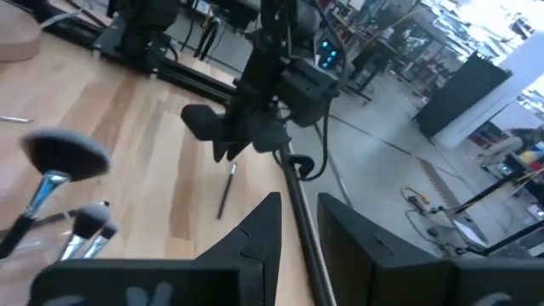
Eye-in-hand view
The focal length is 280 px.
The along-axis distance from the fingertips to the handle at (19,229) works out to 9.6 cm.
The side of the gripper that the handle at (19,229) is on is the left.
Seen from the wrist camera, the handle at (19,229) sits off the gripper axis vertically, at 8.3 cm down.
